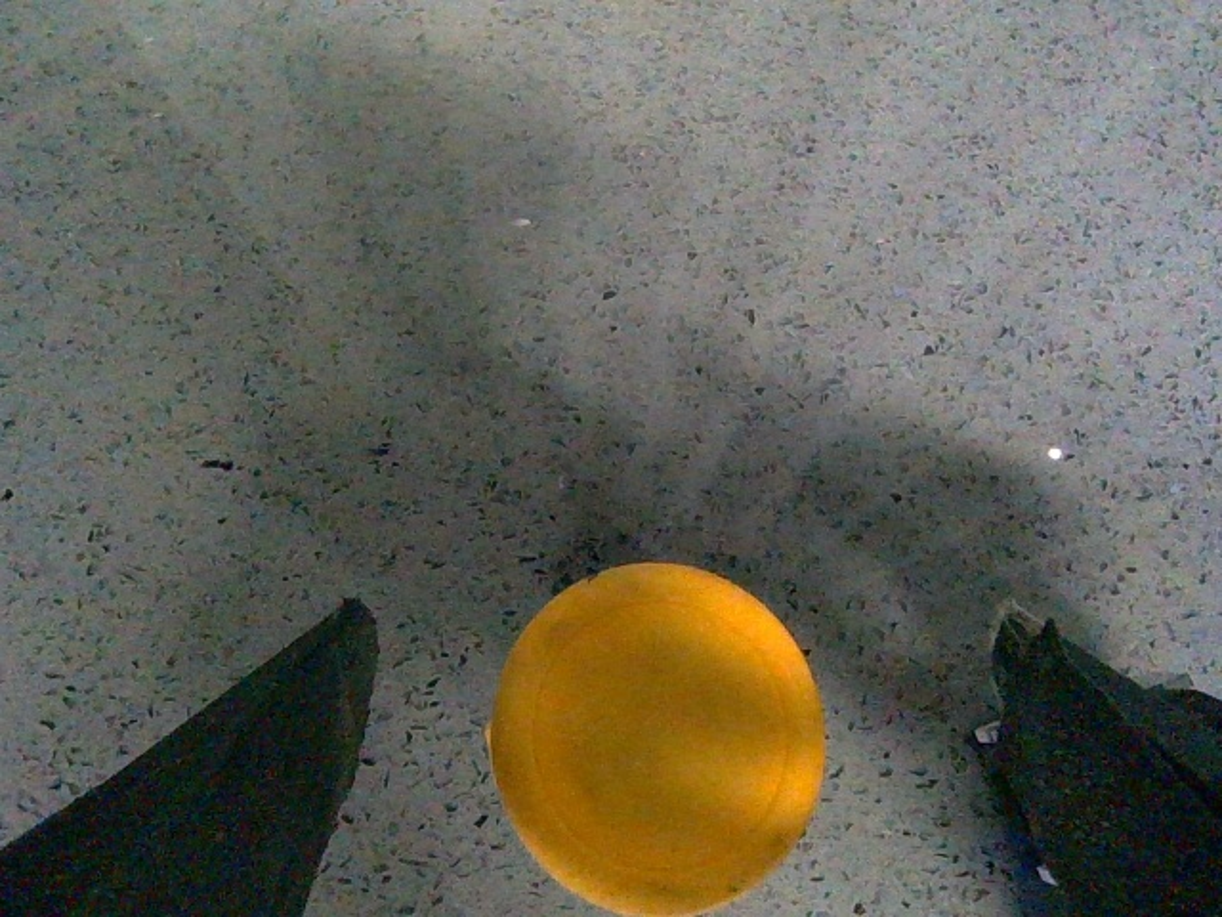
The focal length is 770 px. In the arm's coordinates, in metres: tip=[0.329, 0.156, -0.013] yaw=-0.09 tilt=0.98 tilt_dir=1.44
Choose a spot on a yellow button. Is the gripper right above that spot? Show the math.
Yellow button: pixel (659, 734)
Spot straight below the gripper: (677, 630)
Error right in the picture ≈ -0.005 m
Error up in the picture ≈ -0.014 m
Picture right, in the arm's axes = (cos(yaw), sin(yaw)) = (cos(-0.09), sin(-0.09)) = (0.996, -0.090)
Picture up, in the arm's axes = (-sin(yaw), cos(yaw)) = (0.090, 0.996)
Move = error right × picture right + error up × picture up = -0.005 × (0.996, -0.090) + (-0.014) × (0.090, 0.996) = (-0.006, -0.013) m
New position = tip + move = (0.329, 0.156) + (-0.006, -0.013) = (0.323, 0.143) m
Distance to move = √((-0.006)² + (-0.013)²) = 0.014 m
Lined up (within 0.02 m)? 0.014 < 0.02, so yes
